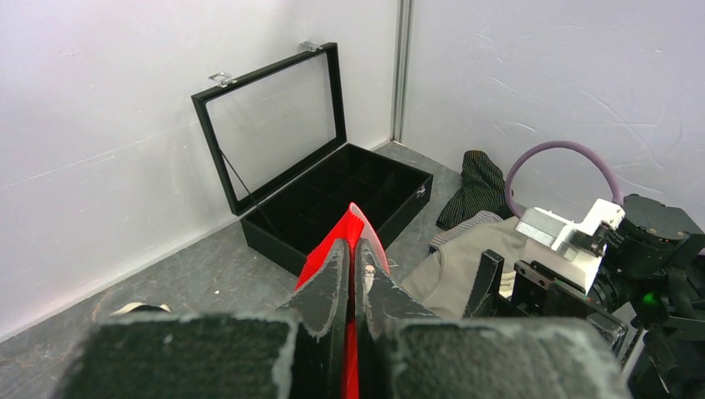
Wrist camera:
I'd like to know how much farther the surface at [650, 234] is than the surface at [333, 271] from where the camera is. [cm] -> roughly 18.6 centimeters
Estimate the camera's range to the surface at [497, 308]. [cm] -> roughly 35.7 centimeters
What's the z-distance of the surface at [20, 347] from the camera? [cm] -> roughly 57.8 centimeters
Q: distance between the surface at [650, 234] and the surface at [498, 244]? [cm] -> roughly 35.6 centimeters
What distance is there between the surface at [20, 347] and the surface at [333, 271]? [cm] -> roughly 75.1 centimeters
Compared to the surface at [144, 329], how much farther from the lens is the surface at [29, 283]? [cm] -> roughly 56.2 centimeters
